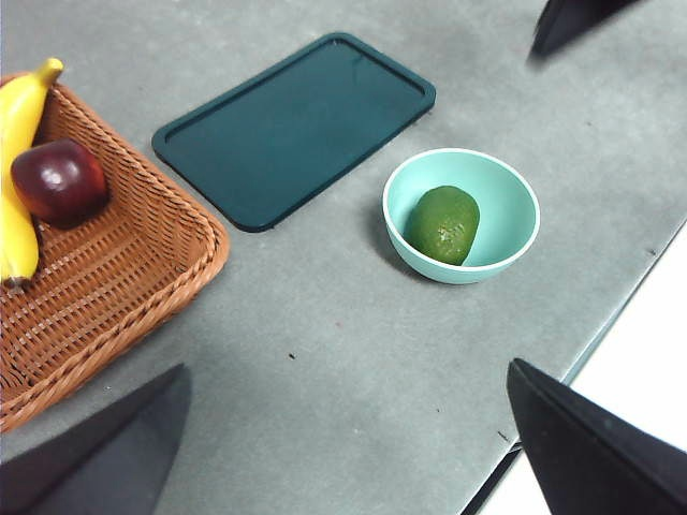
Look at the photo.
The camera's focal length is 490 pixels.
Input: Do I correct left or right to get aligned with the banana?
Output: left
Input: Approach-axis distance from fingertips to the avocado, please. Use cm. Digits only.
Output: 25.7
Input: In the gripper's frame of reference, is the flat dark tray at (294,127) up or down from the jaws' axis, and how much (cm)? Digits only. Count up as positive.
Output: 2.3
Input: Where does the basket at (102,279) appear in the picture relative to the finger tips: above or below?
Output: above
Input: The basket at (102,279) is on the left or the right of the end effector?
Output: left
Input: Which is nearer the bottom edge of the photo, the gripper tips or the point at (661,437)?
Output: the point at (661,437)
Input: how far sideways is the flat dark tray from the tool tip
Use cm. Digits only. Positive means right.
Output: -5.9
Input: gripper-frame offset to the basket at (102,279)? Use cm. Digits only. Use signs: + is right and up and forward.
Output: -19.7, -8.0, 24.9
